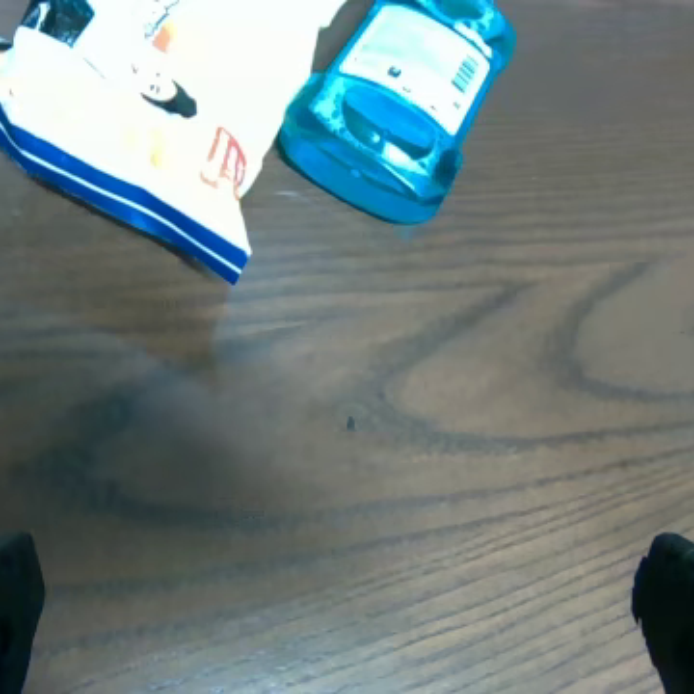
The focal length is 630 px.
To land the fingertips on the blue mouthwash bottle at (x=380, y=114), translate the gripper 1.8 cm right, 4.5 cm up and 20.6 cm forward.
To land the fingertips on the snack bag at (x=132, y=95), translate the gripper 6.7 cm left, 5.7 cm up and 14.9 cm forward.
